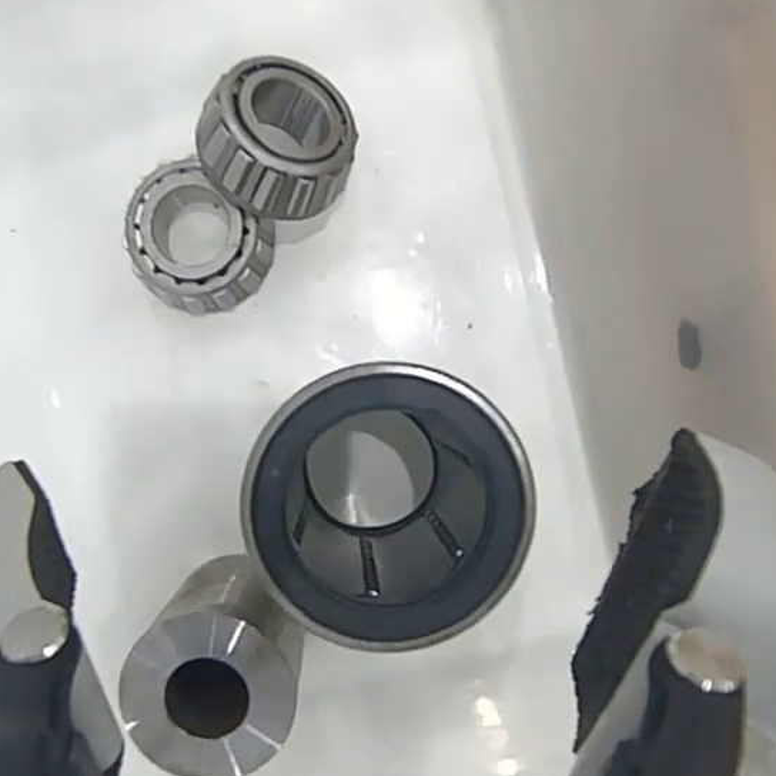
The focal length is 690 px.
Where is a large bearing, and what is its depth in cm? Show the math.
Position in the image: (276, 133)
Opposite edges: (206, 102), (349, 174)
Span in the image = sqrt((349 - 206)^2 + (174 - 102)^2) = 160 px
Real span ≈ 3.5 cm
Depth = focal length * real span / span in the image = 690 * 3.5 / 160 = 15.1 cm
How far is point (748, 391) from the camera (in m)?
0.115
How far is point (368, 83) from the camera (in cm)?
17.5
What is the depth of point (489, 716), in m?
0.190
